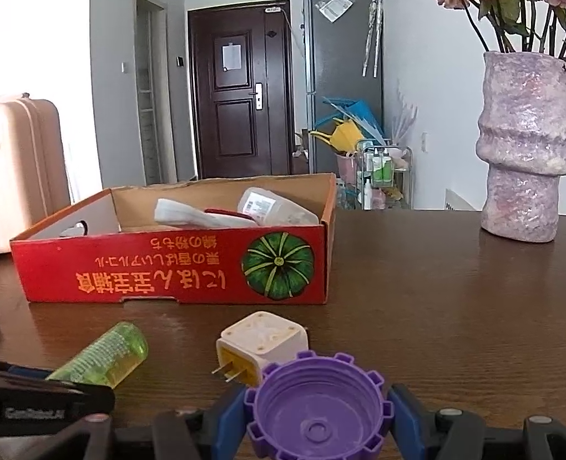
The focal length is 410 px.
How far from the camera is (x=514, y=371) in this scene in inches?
8.91

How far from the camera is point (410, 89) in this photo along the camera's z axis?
198.2 cm

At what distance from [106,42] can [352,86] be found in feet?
6.00

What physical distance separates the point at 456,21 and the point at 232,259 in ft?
4.29

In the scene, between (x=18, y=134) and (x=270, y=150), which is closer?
(x=18, y=134)

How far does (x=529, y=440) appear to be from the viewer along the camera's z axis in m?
0.07

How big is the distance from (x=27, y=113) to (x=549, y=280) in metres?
0.70

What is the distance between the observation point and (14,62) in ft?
7.89

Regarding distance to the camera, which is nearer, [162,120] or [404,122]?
[404,122]

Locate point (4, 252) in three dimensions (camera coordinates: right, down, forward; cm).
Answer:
(-43.2, 1.6, 53.5)

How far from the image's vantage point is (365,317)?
12.20 inches

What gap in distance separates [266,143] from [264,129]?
0.533ft

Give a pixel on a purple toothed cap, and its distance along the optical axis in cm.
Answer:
(318, 422), 12.4 cm

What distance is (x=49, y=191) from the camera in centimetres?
57.0

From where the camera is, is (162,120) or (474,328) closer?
(474,328)

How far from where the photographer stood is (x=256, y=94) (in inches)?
178.37

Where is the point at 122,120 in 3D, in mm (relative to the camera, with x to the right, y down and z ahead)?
(-1262, -890, 3014)

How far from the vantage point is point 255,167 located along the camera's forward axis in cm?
479.4
